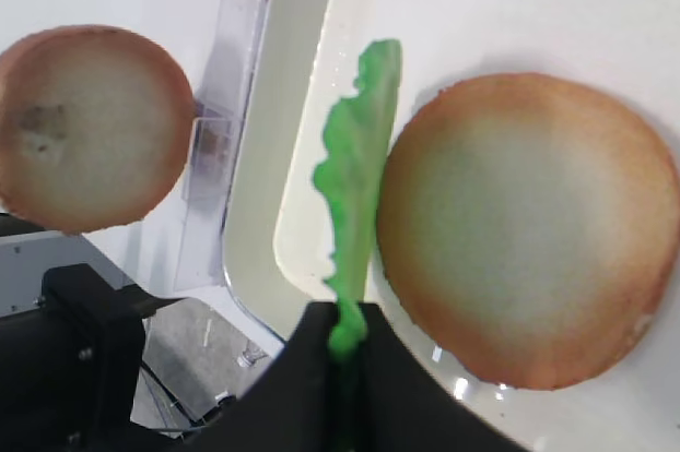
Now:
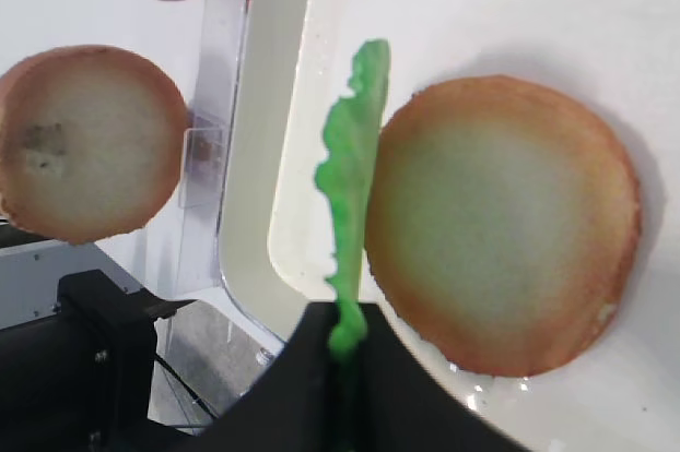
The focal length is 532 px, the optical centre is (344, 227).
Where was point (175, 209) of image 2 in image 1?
[178, 201]
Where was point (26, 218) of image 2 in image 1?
[20, 204]
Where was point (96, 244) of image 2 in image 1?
[87, 236]
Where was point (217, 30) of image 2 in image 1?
[228, 18]
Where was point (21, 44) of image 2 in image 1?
[16, 27]
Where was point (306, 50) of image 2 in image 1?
[324, 42]
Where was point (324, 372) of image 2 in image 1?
on the gripper
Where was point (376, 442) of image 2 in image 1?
on the gripper
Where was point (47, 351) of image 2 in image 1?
[30, 346]
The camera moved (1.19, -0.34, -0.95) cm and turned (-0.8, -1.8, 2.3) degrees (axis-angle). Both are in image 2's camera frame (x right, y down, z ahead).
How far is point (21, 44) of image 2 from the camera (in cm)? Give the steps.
Match in image 1: (16, 27)
Lens distortion: small
With the camera's turn undone = (16, 27) rotated by (0.8, 1.8, -2.3) degrees = (29, 35)
Disparity in y = 35 - 44 = -9 px, too small to triangulate
Depth by eye ≈ 41.4 cm
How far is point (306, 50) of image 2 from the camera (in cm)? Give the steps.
Match in image 1: (324, 42)
Lens distortion: small
With the camera's turn undone = (324, 42) rotated by (0.8, 1.8, -2.3) degrees = (333, 34)
Disparity in x = 333 - 306 = 27 px
Pixels from centre = 333 - 344 = -11 px
Depth = (focal length · move right - pixels from centre · move ahead) / disparity = (532 · 1.19 - (-11) · (-0.95)) / 27 = (633.08 - 10.45) / 27 = 622.63 / 27 = 23.1 cm
